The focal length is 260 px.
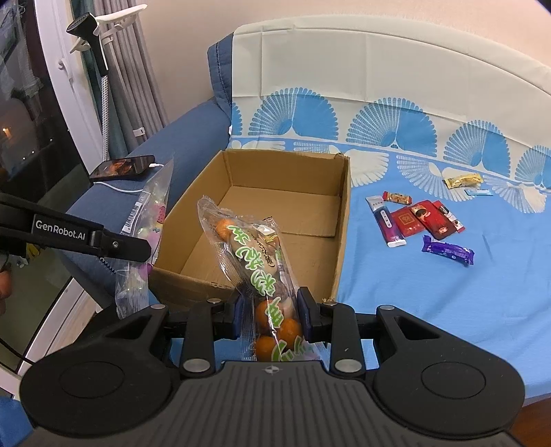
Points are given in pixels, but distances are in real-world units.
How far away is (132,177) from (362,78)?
639 millimetres

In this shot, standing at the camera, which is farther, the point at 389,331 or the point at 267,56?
the point at 267,56

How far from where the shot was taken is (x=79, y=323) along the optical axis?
0.894m

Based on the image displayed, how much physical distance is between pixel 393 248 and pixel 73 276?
25.91 inches

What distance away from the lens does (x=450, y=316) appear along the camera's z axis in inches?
13.53

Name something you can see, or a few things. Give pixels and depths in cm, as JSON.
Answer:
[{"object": "orange bag", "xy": [255, 261], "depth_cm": 12.9}, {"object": "bed", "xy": [448, 309], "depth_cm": 35.3}, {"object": "box", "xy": [286, 220], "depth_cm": 52.4}, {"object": "small snacks", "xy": [427, 220], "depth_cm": 50.3}]

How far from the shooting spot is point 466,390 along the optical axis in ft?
0.126

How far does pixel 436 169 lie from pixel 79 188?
5.264 ft

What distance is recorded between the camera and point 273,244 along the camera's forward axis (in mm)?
141

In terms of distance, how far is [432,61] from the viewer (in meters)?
0.504

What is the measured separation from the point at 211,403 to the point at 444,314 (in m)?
0.441

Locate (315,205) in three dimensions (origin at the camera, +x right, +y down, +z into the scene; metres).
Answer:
(0.090, -0.055, 0.548)

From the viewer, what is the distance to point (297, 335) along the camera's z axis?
0.365 ft

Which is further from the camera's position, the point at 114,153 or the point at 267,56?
the point at 114,153

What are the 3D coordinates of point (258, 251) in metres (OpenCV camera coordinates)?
(-0.008, 0.010, 0.134)

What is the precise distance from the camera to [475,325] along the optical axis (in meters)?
0.317

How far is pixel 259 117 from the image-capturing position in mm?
729

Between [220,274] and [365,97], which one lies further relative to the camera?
[365,97]
